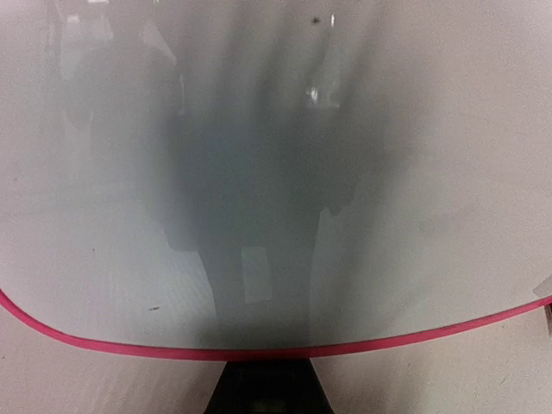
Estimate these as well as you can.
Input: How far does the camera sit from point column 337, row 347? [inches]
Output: 3.9 in
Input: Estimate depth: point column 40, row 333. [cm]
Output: 9.4 cm
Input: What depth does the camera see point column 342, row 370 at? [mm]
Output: 96 mm
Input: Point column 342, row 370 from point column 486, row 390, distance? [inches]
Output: 2.8 in
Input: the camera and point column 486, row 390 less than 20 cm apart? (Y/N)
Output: Y
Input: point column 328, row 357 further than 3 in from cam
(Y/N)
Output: Y
